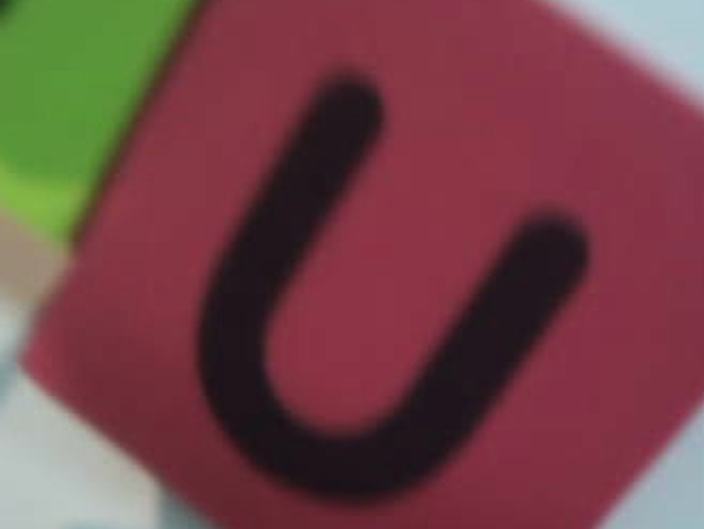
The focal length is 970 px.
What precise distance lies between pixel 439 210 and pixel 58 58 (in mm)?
35

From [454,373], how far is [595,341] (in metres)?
0.011

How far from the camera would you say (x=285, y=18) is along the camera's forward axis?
8.0cm

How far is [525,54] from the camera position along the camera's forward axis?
75 mm

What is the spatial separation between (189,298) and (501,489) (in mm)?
31

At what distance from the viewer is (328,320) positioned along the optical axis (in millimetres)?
80

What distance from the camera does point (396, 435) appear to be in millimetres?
80

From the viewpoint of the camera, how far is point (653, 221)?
0.074 meters

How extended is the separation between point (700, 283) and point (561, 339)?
0.036 ft

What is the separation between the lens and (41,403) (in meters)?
0.142

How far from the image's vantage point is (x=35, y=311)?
14.1 cm

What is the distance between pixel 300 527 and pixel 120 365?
21 millimetres

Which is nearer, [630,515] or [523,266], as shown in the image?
[523,266]

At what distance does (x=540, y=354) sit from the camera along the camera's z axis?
77 millimetres

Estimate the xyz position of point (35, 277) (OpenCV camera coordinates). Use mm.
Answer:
(-46, 2, 141)

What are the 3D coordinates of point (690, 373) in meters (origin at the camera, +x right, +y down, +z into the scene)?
(0.026, 0.008, 0.075)

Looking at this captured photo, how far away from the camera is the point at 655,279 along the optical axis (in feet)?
0.245

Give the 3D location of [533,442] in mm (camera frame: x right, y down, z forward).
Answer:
(15, 14, 77)

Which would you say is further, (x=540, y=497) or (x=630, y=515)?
(x=630, y=515)

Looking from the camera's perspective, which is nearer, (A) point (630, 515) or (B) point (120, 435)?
(B) point (120, 435)

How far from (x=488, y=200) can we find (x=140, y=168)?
0.030 m
